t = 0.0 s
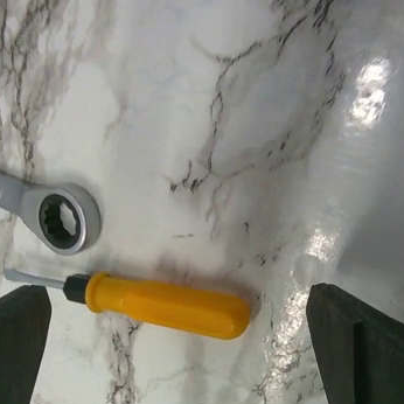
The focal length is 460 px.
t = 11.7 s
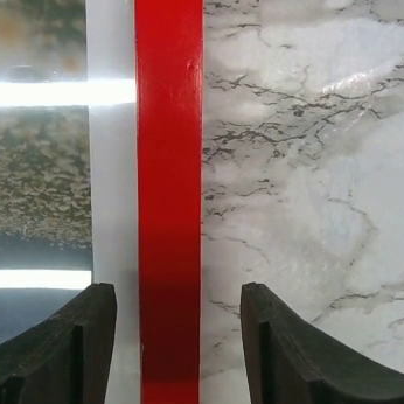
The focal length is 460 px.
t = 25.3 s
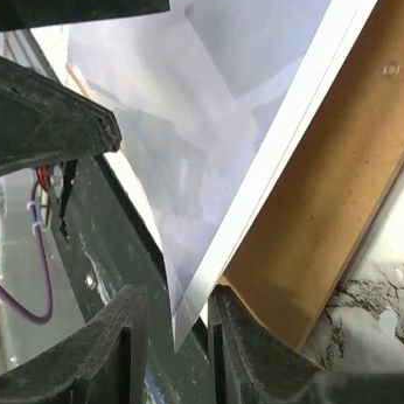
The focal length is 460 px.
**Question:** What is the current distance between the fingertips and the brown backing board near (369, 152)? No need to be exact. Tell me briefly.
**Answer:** Approximately 7 cm.

